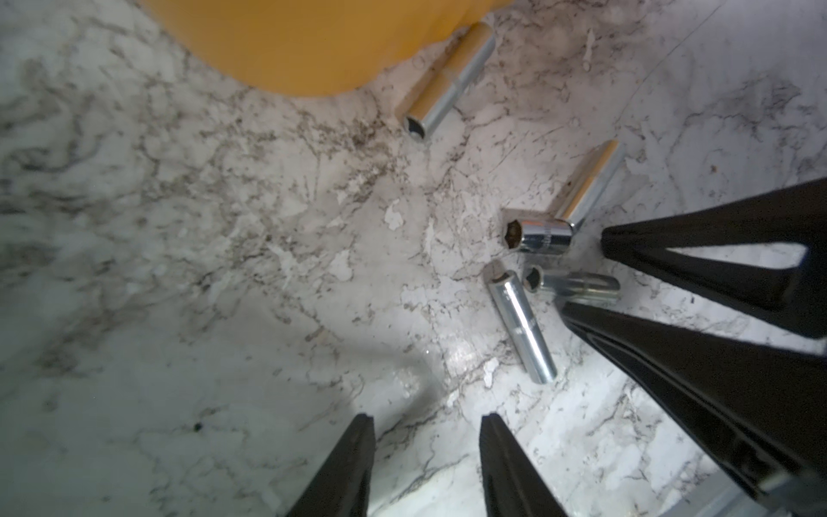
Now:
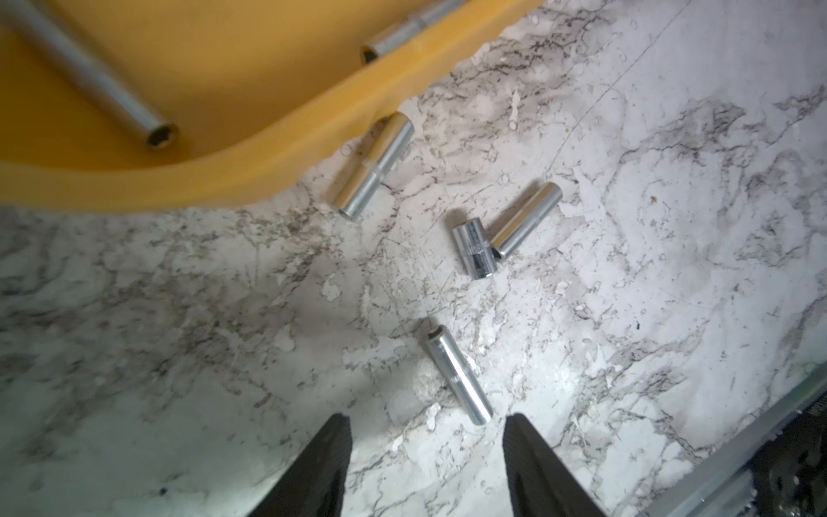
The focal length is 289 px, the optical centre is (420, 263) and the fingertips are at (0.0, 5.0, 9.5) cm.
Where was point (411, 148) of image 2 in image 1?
[484, 73]
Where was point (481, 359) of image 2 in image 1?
[542, 315]
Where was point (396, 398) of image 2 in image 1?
[454, 348]
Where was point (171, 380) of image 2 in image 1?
[214, 297]
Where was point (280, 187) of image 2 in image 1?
[354, 85]
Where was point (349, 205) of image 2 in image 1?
[428, 115]
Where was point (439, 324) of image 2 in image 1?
[505, 269]
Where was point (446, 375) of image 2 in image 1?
[509, 326]
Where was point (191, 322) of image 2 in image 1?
[241, 232]
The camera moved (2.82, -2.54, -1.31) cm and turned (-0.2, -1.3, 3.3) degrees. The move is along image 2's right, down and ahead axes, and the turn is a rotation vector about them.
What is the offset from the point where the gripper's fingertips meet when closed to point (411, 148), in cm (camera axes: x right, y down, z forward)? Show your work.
Same point in image 1: (484, 73)
Lens distortion: small
Without the rotation = (484, 73) rotated by (0.2, 1.3, -3.3) degrees = (480, 67)
Disparity in y = 67 - 148 = -81 px
Pixels from centre = 67 - 263 = -196 px
Depth = (focal length * move down - pixels from centre * move ahead) / disparity = (289 * (-2.54) - (-196) * (-1.31)) / (-81) = (-734.06 - 256.76) / (-81) = -990.82 / (-81) = 12.2 cm
Right of the camera ≈ -0.4 cm
Down from the camera ≈ -4.5 cm
Offset = (right, down, depth) - fingertips = (-0.4, -4.5, 12.2) - (0.0, 5.0, 9.5) = (-0.4, -9.5, 2.7) cm
If I closed now, would that point be between the fingertips? no
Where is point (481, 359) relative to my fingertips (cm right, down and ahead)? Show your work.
Same point in image 1: (542, 315)
Lens distortion: small
Without the rotation = (542, 315) rotated by (0.2, 1.3, -3.3) degrees = (553, 307)
Disparity in x = 553 - 481 = 72 px
Pixels from centre = 553 - 420 = 133 px
Depth = (focal length * move right - pixels from centre * move ahead) / disparity = (289 * 2.82 - 133 * (-1.31)) / 72 = (814.98 - (-174.23)) / 72 = 989.21 / 72 = 13.7 cm
Right of the camera ≈ 2.9 cm
Down from the camera ≈ 4.3 cm
Offset = (right, down, depth) - fingertips = (2.9, 4.3, 13.7) - (0.0, 5.0, 9.5) = (2.9, -0.7, 4.2) cm
If I closed now, would that point be between the fingertips? no
